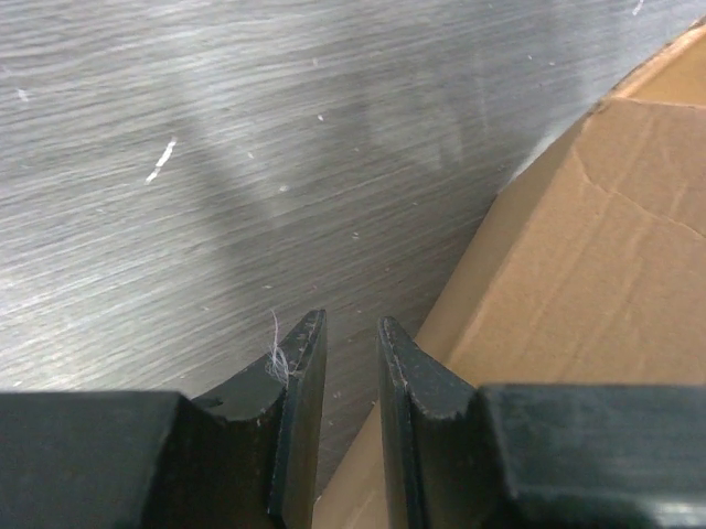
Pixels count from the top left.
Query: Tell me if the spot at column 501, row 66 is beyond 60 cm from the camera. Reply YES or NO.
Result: NO
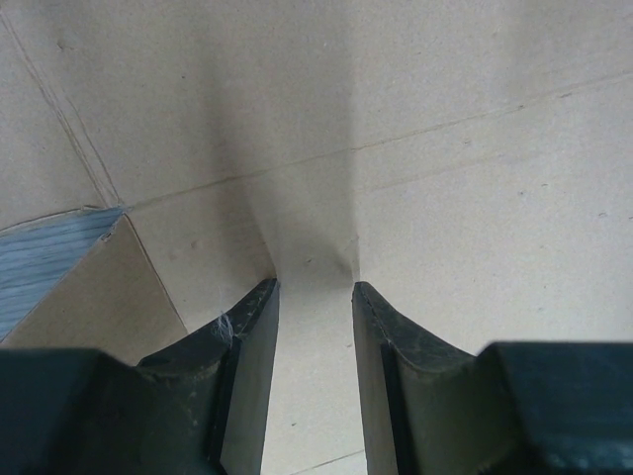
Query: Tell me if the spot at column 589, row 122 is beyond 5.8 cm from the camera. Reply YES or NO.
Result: YES
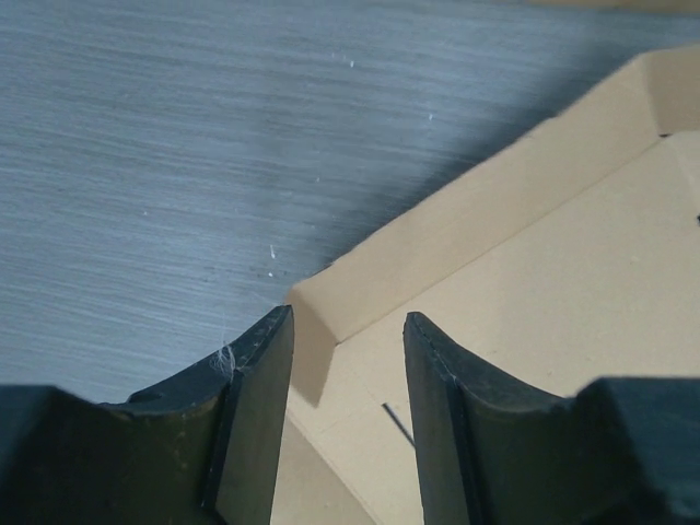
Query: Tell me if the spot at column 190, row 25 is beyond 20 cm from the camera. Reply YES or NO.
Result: YES
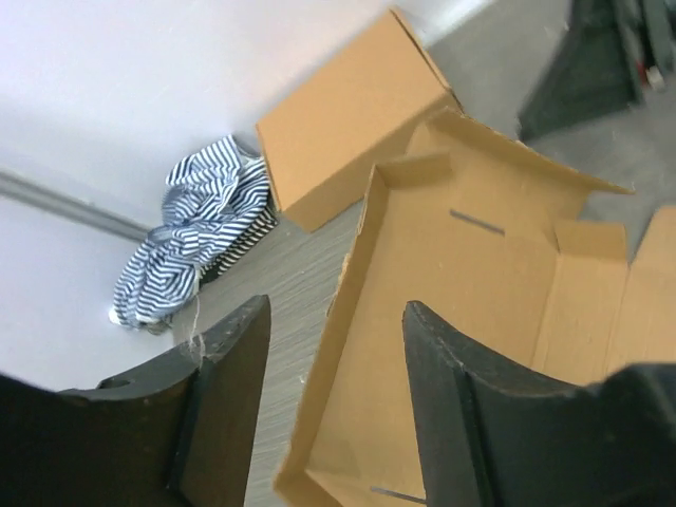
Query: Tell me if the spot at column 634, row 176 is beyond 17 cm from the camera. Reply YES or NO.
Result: YES
